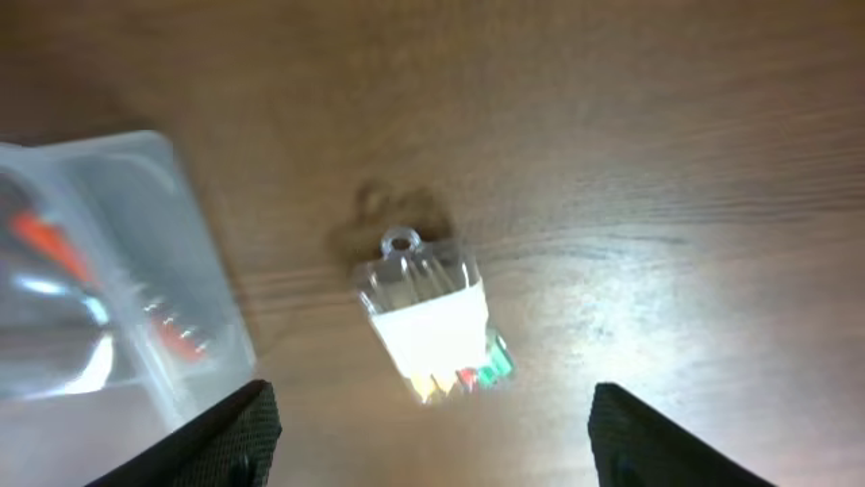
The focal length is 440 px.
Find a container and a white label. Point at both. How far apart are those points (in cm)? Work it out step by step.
Container: pixel (127, 353), depth ≈ 28.8 cm
White label: pixel (430, 332), depth ≈ 24.8 cm
Gap across the image ≈ 20.2 cm
Depth gap = 28.8 − 24.8 = 4.0 cm
Total distance = √(gap across the image² + depth gap²) = √(20.2² + 4.0²) = 20.6 cm
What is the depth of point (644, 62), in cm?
22.6
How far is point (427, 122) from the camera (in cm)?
23.4
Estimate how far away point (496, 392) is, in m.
0.31
